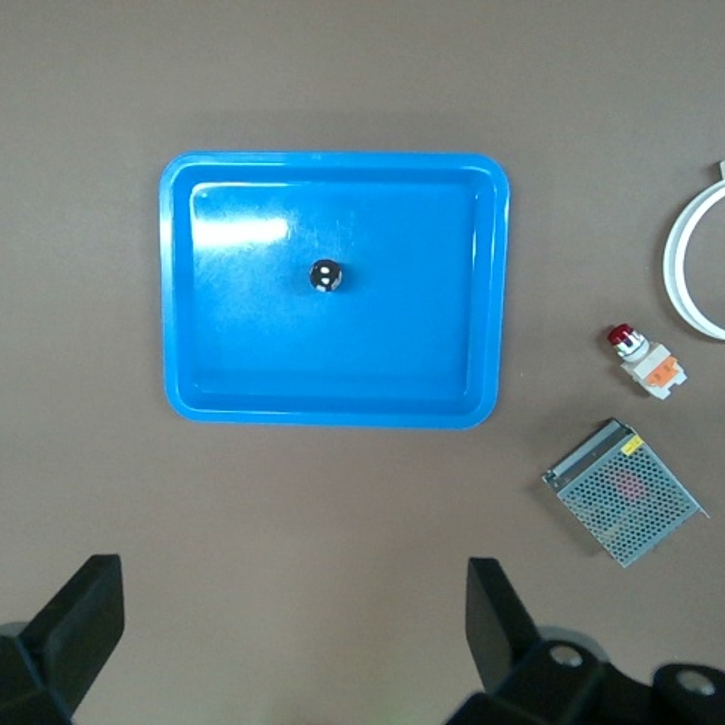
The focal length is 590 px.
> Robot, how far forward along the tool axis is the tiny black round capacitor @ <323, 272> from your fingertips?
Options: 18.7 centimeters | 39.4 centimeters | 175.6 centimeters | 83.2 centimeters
39.4 centimeters
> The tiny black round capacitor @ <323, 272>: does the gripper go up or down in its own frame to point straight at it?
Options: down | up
up
